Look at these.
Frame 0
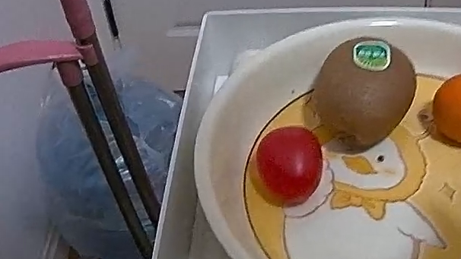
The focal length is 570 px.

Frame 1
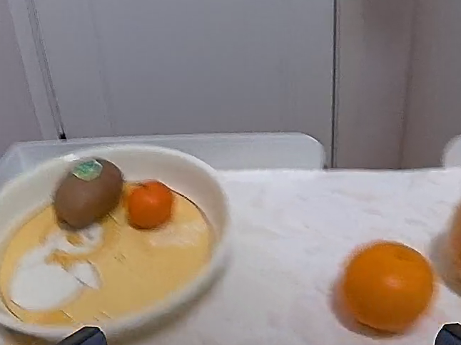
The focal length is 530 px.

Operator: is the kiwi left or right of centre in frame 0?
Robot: right
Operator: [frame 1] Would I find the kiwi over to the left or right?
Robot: left
